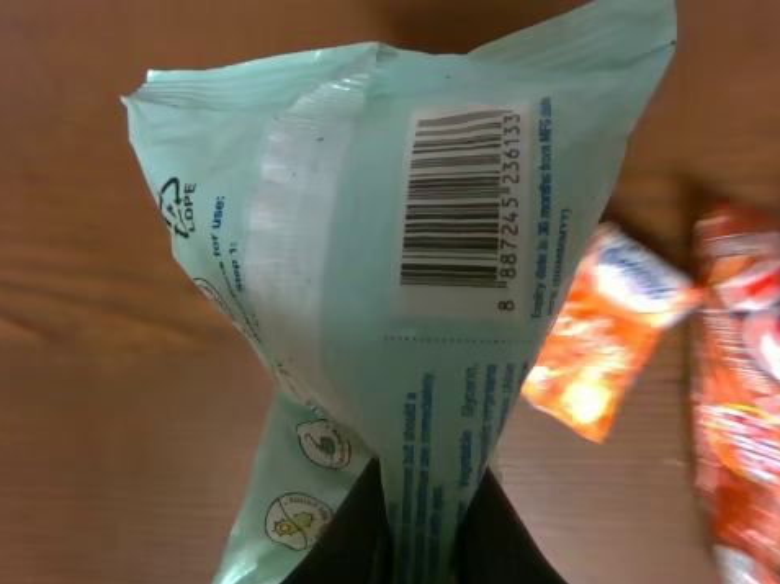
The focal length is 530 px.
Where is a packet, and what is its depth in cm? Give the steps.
Position in the image: (632, 295)
Opposite edges: (547, 411), (654, 256)
Span in pixels = √((654 - 547)² + (411 - 256)²) = 188 px
Real span ≈ 7.3 cm
Depth = focal length · real span / span in pixels = 530 · 7.3 / 188 = 20.6 cm
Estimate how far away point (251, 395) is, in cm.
24.5
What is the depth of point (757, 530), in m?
0.208
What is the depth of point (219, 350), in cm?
24.6
